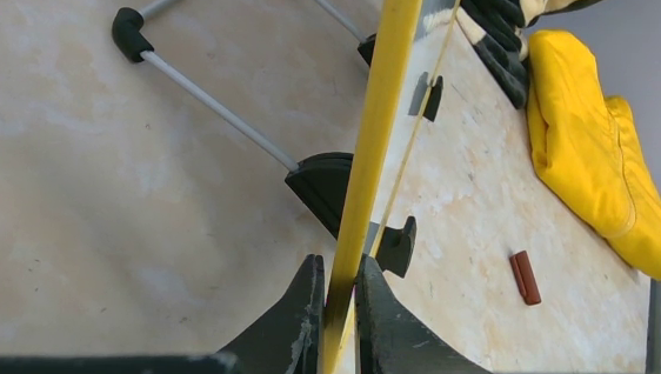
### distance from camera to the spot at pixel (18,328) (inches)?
5.8 inches or so.

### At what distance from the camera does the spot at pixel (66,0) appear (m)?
I'd estimate 0.212 meters.

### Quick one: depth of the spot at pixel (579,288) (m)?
Around 0.464 meters.

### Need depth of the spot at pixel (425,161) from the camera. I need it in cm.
The camera is 36.4 centimeters from the spot at pixel (425,161).

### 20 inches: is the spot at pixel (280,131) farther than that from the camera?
Nope.

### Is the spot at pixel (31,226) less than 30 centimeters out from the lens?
Yep.

